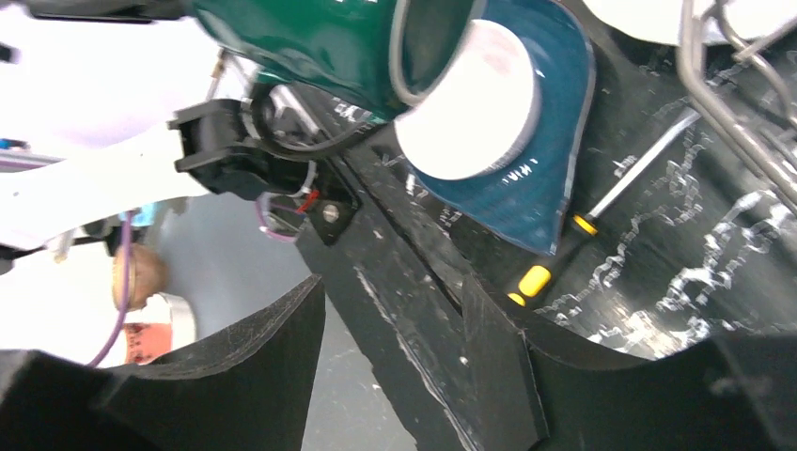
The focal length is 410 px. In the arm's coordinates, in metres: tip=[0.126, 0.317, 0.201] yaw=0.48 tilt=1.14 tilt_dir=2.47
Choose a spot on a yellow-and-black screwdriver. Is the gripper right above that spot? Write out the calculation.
Yellow-and-black screwdriver: pixel (529, 286)
Going straight down, the gripper lands at: (568, 276)
Gap right in the image: about -0.018 m
Gap up in the image: about -0.006 m
Image right, in the arm's axes = (cos(yaw), sin(yaw)) = (cos(0.48), sin(0.48)) = (0.887, 0.462)
Image up, in the arm's axes = (-sin(yaw), cos(yaw)) = (-0.462, 0.887)
Move = gap right * image right + gap up * image up = -0.018 * (0.887, 0.462) + (-0.006) * (-0.462, 0.887) = (-0.013, -0.014) m
New position = tip + move = (0.126, 0.317) + (-0.013, -0.014) = (0.113, 0.303) m
Distance to move = sqrt((-0.013)^2 + (-0.014)^2) = 0.019 m
Lined up (within 0.02 m)? 0.019 < 0.02, so yes
